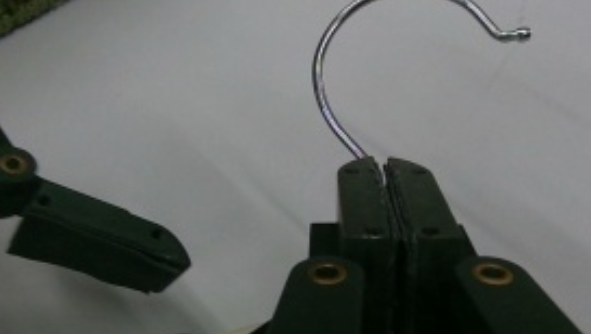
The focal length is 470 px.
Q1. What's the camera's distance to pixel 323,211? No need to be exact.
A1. 17cm

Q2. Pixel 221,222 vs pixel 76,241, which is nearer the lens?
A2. pixel 76,241

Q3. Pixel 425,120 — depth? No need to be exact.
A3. 18cm

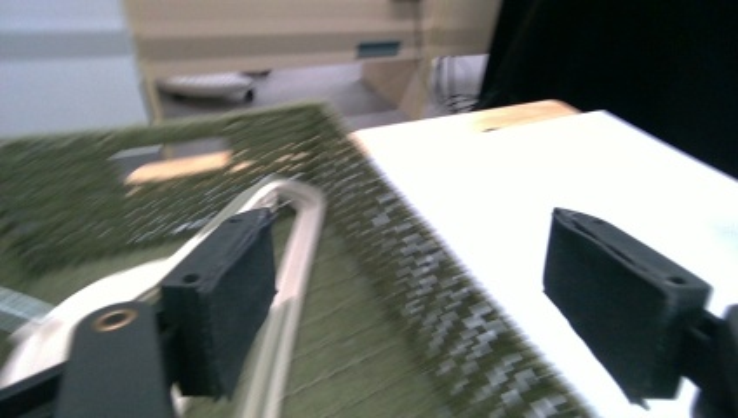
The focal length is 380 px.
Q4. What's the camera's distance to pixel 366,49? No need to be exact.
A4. 158cm

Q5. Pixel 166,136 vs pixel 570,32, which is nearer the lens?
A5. pixel 166,136

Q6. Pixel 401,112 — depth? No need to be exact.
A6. 199cm

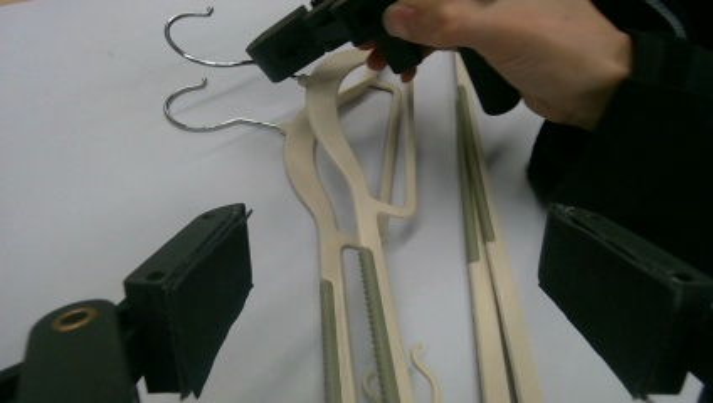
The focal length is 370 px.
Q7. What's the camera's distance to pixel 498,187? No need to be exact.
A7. 23cm

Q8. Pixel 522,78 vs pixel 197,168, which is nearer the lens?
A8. pixel 522,78

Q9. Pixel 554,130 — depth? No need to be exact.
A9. 21cm

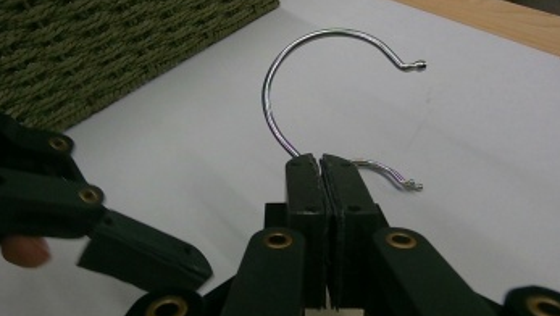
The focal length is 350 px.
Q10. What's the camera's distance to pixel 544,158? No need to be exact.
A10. 19cm

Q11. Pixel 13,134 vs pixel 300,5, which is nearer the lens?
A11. pixel 13,134

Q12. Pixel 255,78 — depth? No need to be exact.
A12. 27cm

